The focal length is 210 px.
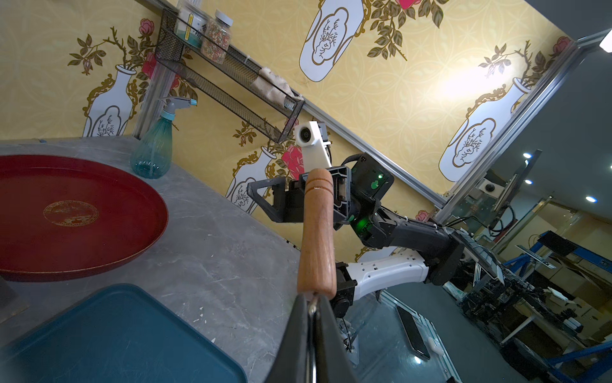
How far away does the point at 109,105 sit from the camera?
0.641 m

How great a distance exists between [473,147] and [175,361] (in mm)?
893

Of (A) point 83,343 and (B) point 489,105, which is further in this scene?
(B) point 489,105

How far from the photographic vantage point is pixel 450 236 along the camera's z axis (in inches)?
18.75

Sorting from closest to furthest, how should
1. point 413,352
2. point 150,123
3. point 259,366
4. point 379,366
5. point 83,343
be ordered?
point 83,343 → point 259,366 → point 379,366 → point 413,352 → point 150,123

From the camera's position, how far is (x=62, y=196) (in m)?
0.417

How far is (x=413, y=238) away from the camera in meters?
0.438

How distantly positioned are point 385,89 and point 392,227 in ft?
1.523

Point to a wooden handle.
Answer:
[316,232]

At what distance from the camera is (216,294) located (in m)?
0.440

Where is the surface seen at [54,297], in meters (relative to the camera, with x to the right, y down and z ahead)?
(-0.355, 0.148, 0.299)

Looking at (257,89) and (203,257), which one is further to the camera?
(257,89)

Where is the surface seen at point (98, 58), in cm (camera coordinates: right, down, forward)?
(-54.4, -30.6, 55.2)

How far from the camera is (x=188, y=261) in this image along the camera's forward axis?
0.464 meters

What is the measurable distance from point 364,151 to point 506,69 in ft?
1.506

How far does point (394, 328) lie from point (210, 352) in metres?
0.589

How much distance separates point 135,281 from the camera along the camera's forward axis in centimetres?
37.3

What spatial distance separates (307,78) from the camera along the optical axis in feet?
2.301
